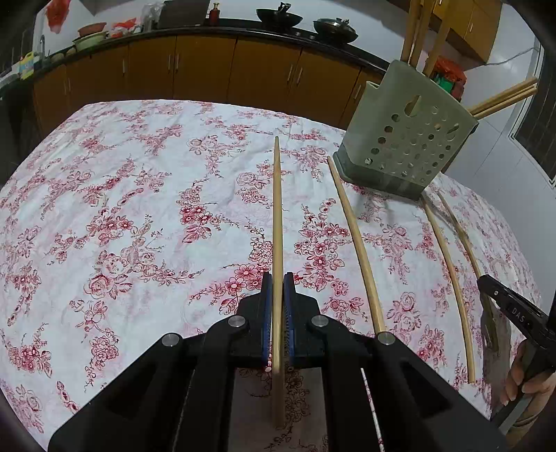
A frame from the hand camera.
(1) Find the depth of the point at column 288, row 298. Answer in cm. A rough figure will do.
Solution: 10 centimeters
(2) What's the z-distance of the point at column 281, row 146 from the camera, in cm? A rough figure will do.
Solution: 24 centimeters
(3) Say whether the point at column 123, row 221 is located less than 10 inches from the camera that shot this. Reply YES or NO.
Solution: YES
